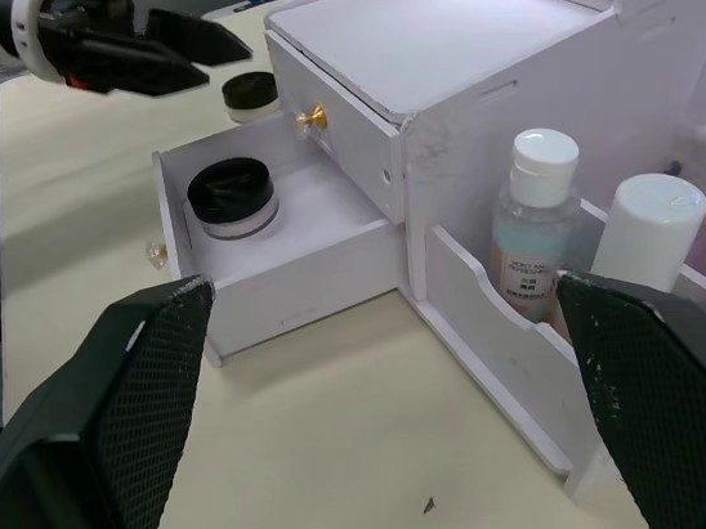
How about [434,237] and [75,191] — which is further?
[75,191]

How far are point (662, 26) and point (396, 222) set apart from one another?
15.9cm

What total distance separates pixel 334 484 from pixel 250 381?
7.0cm

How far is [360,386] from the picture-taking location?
0.253 m

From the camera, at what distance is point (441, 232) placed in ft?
0.753

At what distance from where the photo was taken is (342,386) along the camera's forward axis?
254 mm

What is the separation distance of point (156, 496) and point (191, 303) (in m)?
0.030

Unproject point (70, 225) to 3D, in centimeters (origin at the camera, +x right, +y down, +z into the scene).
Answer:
(-21.7, -3.0, 37.8)

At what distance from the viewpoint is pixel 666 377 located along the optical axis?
0.071 metres

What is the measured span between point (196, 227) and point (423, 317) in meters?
0.161

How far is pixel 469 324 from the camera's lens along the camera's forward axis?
23.3 cm

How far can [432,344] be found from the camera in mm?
267

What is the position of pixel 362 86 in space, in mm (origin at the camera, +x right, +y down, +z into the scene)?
(4, -77, 219)

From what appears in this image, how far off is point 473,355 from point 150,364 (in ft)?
0.637

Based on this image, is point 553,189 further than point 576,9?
No

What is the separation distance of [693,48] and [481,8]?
4.25 inches

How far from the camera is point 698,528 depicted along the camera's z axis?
0.067 metres

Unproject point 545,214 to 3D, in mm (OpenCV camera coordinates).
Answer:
(72, -19, 190)

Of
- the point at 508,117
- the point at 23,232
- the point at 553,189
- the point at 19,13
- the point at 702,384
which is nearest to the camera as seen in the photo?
the point at 702,384

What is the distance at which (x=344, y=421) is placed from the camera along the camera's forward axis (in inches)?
9.45

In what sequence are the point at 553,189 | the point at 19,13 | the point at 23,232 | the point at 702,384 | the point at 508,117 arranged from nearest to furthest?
1. the point at 702,384
2. the point at 553,189
3. the point at 508,117
4. the point at 19,13
5. the point at 23,232

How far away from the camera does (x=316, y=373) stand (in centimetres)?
26.1
